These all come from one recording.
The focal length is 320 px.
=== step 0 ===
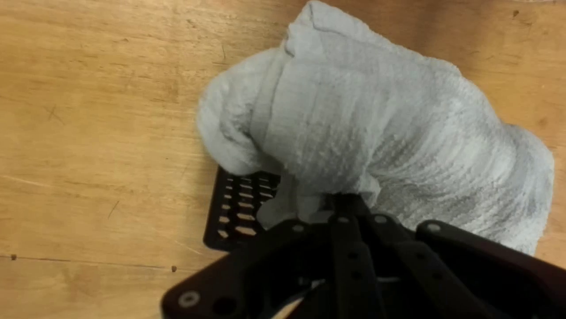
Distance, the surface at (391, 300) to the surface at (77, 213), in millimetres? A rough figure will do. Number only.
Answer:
281
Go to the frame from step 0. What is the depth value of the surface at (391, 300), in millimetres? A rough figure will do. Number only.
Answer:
86
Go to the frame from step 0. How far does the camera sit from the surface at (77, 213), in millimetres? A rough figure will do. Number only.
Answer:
277
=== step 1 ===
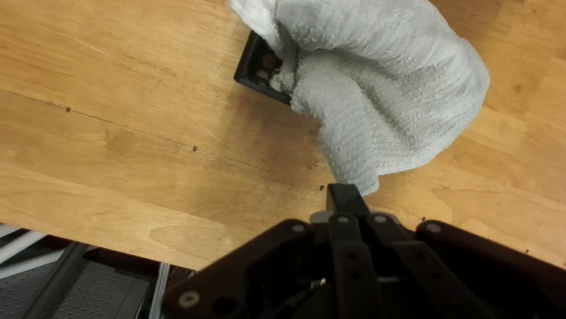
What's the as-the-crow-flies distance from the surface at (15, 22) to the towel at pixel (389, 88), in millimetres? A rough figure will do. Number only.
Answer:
352
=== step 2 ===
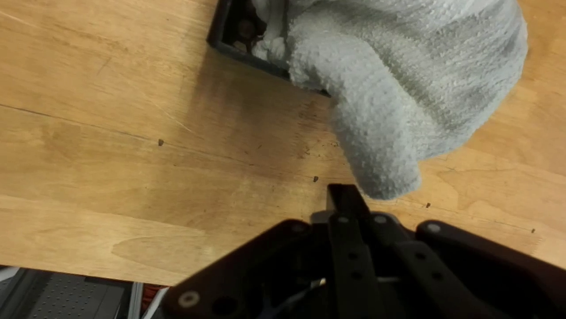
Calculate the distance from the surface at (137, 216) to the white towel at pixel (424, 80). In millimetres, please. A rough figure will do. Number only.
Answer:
271
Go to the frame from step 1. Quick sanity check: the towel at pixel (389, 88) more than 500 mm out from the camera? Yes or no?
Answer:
no
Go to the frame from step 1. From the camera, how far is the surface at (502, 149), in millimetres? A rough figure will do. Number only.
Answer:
393
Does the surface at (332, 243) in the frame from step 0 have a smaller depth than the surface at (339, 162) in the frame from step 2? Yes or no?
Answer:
yes
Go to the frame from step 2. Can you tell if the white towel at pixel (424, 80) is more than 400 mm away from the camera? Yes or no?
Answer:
no
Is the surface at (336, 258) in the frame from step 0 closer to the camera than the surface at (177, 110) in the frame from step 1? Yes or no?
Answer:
yes
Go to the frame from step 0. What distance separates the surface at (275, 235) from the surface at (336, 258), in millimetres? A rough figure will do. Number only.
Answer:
26
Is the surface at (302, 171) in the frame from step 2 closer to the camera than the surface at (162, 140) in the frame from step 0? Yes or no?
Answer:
no
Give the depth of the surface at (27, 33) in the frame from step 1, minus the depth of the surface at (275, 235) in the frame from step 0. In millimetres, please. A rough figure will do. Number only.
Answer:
206
